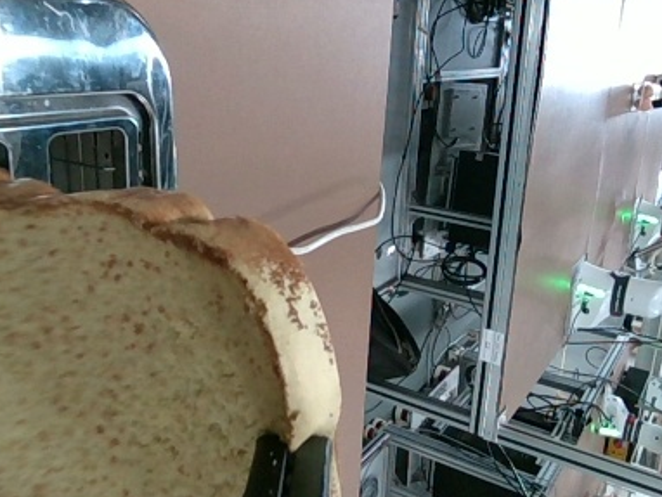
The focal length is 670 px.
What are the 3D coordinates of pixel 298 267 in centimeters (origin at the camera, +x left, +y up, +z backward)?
(0.8, -0.5, -16.2)

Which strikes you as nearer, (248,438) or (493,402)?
(248,438)

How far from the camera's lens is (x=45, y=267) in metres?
0.181

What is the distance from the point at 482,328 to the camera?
1511 millimetres

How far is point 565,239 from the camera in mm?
1750

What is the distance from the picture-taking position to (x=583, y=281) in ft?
6.454

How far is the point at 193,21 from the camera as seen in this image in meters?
0.531

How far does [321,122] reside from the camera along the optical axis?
709 mm

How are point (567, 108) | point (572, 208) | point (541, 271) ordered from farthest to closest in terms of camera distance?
point (572, 208) > point (541, 271) > point (567, 108)

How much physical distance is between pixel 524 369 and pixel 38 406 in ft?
5.307

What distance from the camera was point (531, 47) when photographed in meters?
1.291

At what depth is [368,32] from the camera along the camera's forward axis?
74.8 cm

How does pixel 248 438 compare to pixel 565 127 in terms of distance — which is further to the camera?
pixel 565 127

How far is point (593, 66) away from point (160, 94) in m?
1.580

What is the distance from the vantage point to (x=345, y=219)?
791 mm

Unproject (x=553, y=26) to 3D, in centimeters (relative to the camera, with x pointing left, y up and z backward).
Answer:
(-44.4, 44.3, -131.8)

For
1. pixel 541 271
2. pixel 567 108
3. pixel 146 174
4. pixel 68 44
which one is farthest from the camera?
pixel 541 271

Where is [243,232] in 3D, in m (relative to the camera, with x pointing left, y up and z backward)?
(0.021, 0.004, -0.161)

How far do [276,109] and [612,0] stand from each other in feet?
4.522

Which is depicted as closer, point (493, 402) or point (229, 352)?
point (229, 352)

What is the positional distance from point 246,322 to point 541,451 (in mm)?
1560

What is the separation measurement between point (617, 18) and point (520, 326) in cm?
88.7
